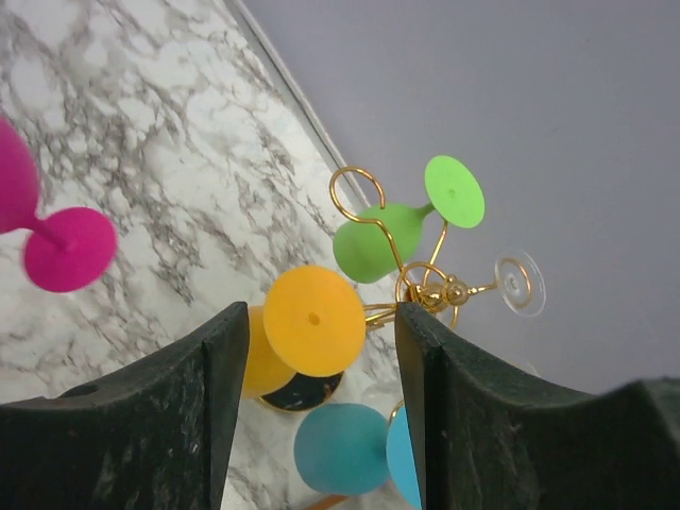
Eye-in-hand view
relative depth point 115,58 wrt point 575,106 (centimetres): 14
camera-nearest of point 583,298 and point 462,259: point 583,298
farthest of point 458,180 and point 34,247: point 458,180
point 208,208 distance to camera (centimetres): 60
